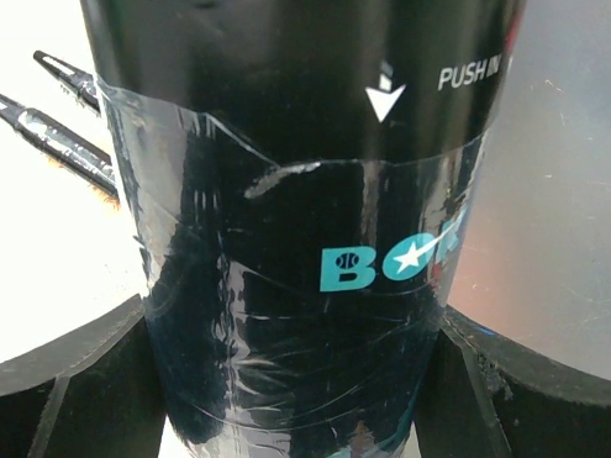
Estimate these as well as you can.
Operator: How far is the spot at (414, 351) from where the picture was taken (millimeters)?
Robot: about 95 mm
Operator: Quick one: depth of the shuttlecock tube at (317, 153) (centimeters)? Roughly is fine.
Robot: about 6 cm
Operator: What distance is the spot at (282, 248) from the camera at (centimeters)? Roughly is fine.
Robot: about 7 cm
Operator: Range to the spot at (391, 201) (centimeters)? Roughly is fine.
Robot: about 7 cm
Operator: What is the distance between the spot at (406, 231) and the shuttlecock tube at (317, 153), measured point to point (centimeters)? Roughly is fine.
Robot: about 2 cm
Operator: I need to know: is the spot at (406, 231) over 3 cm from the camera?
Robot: yes
